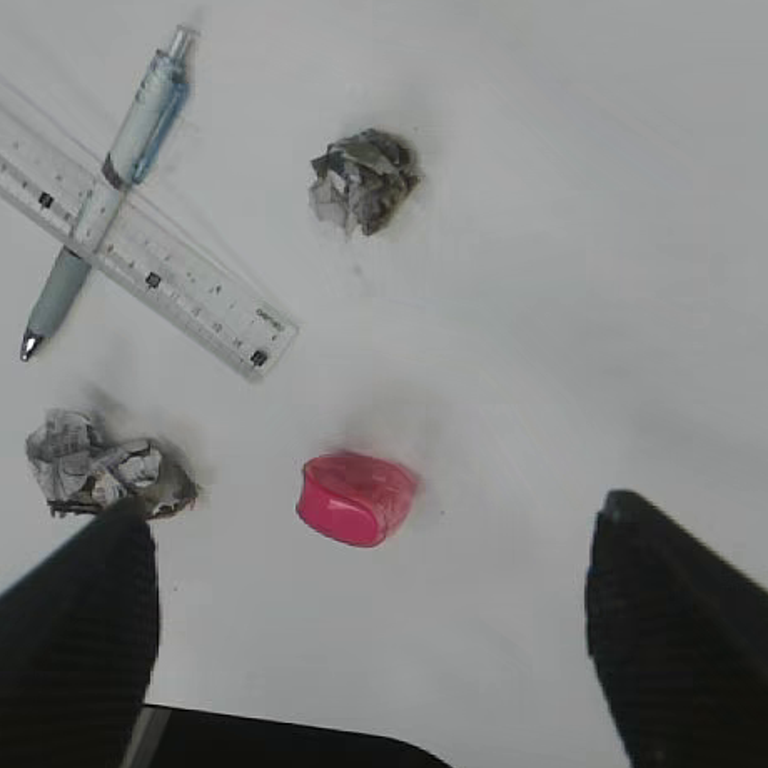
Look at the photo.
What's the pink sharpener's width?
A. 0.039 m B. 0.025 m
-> A. 0.039 m
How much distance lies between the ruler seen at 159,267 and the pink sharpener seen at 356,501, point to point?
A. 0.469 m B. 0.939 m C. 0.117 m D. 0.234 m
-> C. 0.117 m
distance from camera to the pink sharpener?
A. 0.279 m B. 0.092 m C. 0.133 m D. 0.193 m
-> A. 0.279 m
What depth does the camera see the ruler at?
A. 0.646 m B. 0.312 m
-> B. 0.312 m
